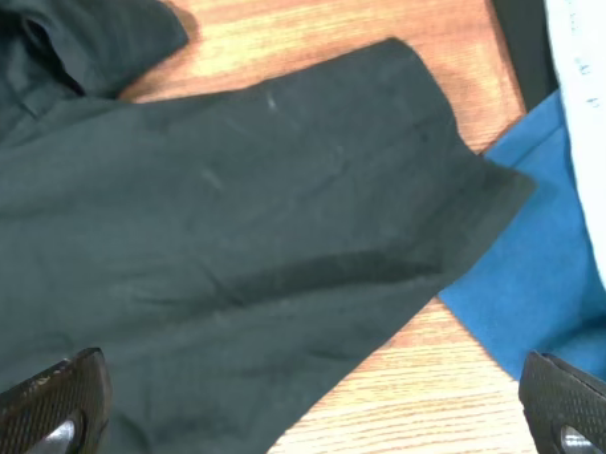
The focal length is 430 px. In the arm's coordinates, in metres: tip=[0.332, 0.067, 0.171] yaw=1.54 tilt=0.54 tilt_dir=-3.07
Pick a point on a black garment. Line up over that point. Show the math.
Black garment: at (523, 7)
Where the gripper would land: (341, 300)
Gap right in the picture ≈ 0.118 m
Gap up in the picture ≈ 0.191 m
Picture right, in the arm's axes = (cos(yaw), sin(yaw)) = (cos(1.54), sin(1.54)) = (0.031, 1.000)
Picture up, in the arm's axes = (-sin(yaw), cos(yaw)) = (-1.000, 0.031)
Move = gap right × picture right + gap up × picture up = 0.118 × (0.031, 1.000) + 0.191 × (-1.000, 0.031) = (-0.187, 0.124) m
Target = tip + move = (0.332, 0.067) + (-0.187, 0.124) = (0.145, 0.191) m
Distance to move = √((-0.187)² + 0.124²) = 0.224 m
Already lined up (within 0.02 m)? 0.224 ≥ 0.02, so no
